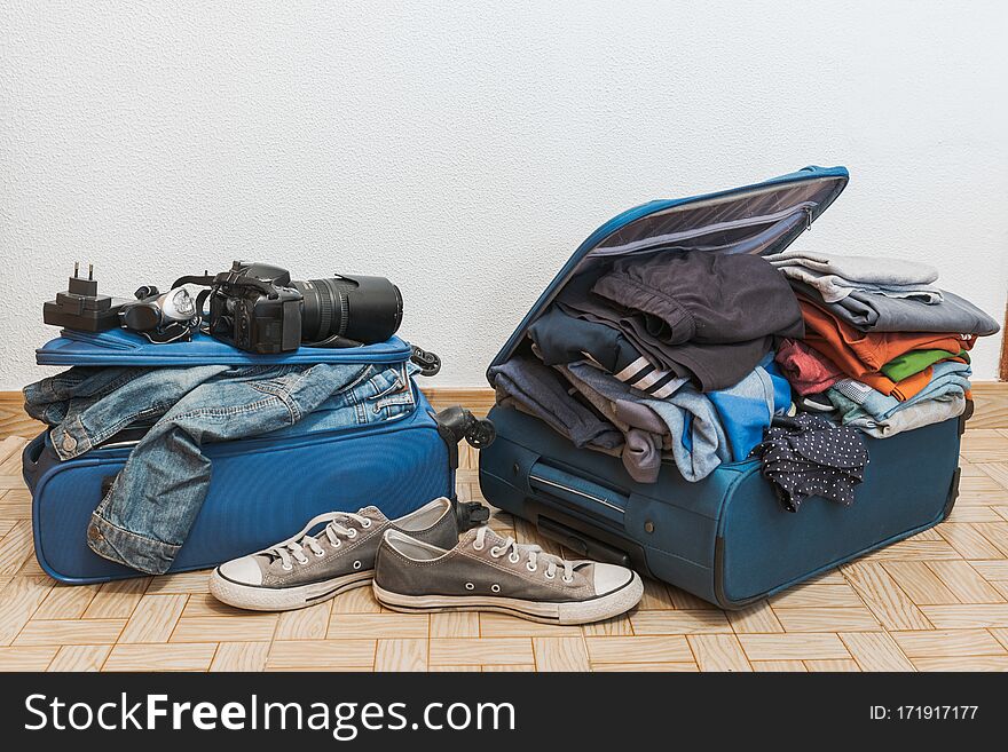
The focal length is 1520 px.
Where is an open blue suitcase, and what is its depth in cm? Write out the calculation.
Pixel: (734, 497)
Edges: (593, 232), (793, 583)
Apparent size = √((793 − 593)² + (583 − 232)²) = 404 px
Physical size ≈ 45.1 cm
Depth = focal length × physical size / apparent size = 1520 × 45.1 / 404 = 169.7 cm
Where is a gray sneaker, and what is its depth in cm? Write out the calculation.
Pixel: (501, 579)
Edges: (375, 566), (643, 593)
Apparent size = √((643 − 375)² + (593 − 566)²) = 269 px
Physical size ≈ 28.7 cm
Depth = focal length × physical size / apparent size = 1520 × 28.7 / 269 = 162.2 cm
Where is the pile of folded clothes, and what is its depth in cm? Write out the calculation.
Pixel: (660, 359)
Edges: (497, 392), (802, 334)
Apparent size = √((802 − 497)² + (392 − 334)²) = 310 px
Physical size ≈ 33.4 cm
Depth = focal length × physical size / apparent size = 1520 × 33.4 / 310 = 163.8 cm
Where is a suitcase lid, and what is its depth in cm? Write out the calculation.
Pixel: (194, 353)
Edges: (39, 349), (407, 356)
Apparent size = √((407 − 39)² + (356 − 349)²) = 368 px
Physical size ≈ 40.2 cm
Depth = focal length × physical size / apparent size = 1520 × 40.2 / 368 = 166.0 cm
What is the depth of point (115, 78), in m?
2.048
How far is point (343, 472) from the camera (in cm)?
172.7
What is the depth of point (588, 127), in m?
2.148
